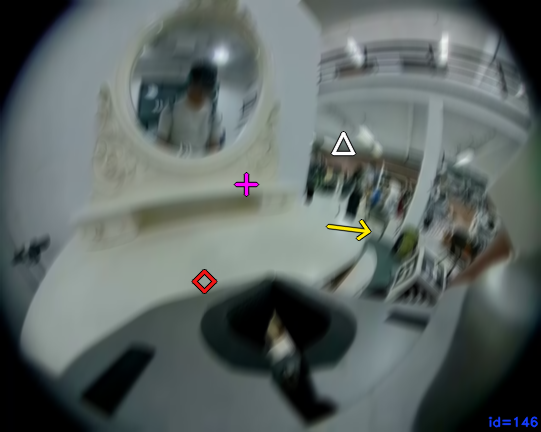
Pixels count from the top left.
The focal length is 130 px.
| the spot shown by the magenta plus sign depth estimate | 429 mm. |
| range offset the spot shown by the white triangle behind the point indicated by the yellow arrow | 3798 mm. |
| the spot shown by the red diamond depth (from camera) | 178 mm. |
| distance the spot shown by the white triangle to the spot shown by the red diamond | 5702 mm. |
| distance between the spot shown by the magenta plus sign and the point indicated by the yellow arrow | 467 mm. |
